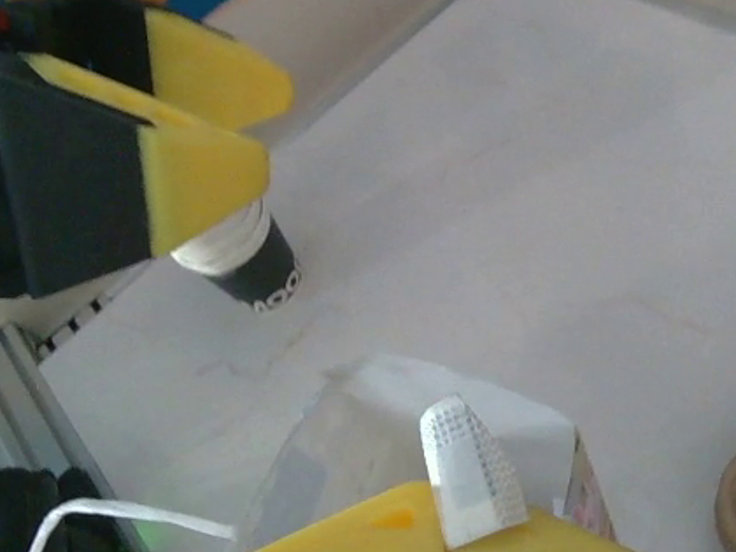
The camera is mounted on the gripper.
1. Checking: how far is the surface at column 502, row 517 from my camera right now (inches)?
2.9 inches
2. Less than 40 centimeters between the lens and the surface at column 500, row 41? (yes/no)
no
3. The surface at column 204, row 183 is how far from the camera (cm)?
18.9 centimeters
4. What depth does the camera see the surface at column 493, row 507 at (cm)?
7.4 centimeters
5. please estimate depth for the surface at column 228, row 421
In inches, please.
23.9 inches
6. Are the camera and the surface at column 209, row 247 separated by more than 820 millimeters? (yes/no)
no
